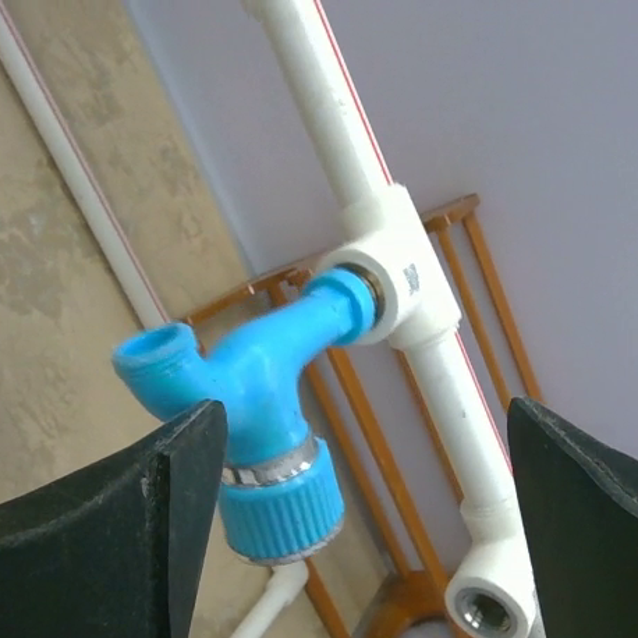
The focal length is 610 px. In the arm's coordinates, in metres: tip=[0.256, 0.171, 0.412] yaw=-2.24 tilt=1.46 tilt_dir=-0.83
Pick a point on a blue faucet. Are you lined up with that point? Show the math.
Blue faucet: pixel (280, 502)
Where the gripper would land, going straight down: (276, 429)
Gap right in the image ≈ 0.009 m
Gap up in the image ≈ -0.018 m
Image right, in the arm's axes = (cos(yaw), sin(yaw)) = (cos(-2.24), sin(-2.24)) = (-0.620, -0.784)
Image up, in the arm's axes = (-sin(yaw), cos(yaw)) = (0.784, -0.620)
Move = gap right × image right + gap up × image up = 0.009 × (-0.620, -0.784) + (-0.018) × (0.784, -0.620) = (-0.020, 0.004) m
Goal = tip + move = (0.256, 0.171) + (-0.020, 0.004) = (0.236, 0.175) m
Length of the move = √((-0.020)² + 0.004²) = 0.02040 m
Lined up (within 0.02 m)? 0.02040 ≥ 0.02, so no
